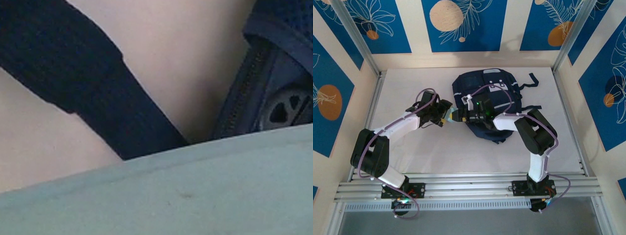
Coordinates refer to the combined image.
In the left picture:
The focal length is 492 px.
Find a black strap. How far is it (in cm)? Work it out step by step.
Location: (46, 53)
Edges: (34, 93), (90, 20)
Apparent span = √((90 − 34)² + (93 − 20)²) = 92 px
Physical span ≈ 2.9 cm
Distance = focal length × physical span ÷ apparent span = 492 × 2.9 ÷ 92 = 15.5 cm
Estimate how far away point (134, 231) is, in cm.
7.9
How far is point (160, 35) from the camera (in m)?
0.182
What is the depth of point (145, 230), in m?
0.079
